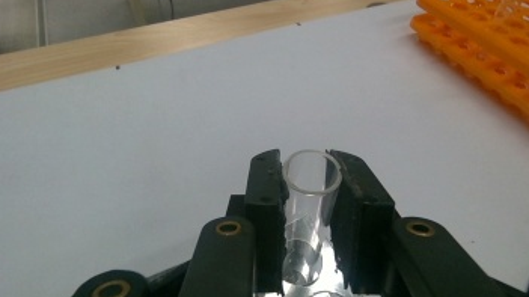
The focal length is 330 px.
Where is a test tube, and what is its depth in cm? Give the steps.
Location: (312, 177)
Edge pixels: (312, 150), (312, 282)
Size in the image = 282 - 150 = 132 px
Physical size: about 4.4 cm
Distance = focal length * physical size / size in the image = 330 * 4.4 / 132 = 11.0 cm
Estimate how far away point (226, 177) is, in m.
0.233
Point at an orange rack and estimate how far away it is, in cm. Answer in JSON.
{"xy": [502, 35], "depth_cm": 27.8}
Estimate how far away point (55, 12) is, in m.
1.712
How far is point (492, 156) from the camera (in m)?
0.256
